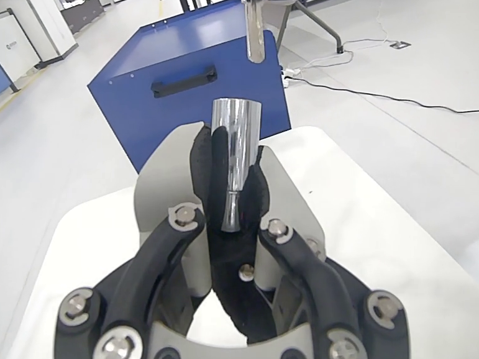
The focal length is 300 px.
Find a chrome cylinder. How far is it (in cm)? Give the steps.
Position in the image: (238, 117)
Edges: (228, 232), (237, 98)
Size in pixels = √((237 − 228)² + (232 − 98)²) = 134 px
Real size ≈ 5.1 cm
Depth = focal length × real size ÷ size in pixels = 300 × 5.1 ÷ 134 = 11.4 cm
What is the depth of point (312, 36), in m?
3.002
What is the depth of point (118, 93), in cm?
64.0
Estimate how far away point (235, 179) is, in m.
0.110
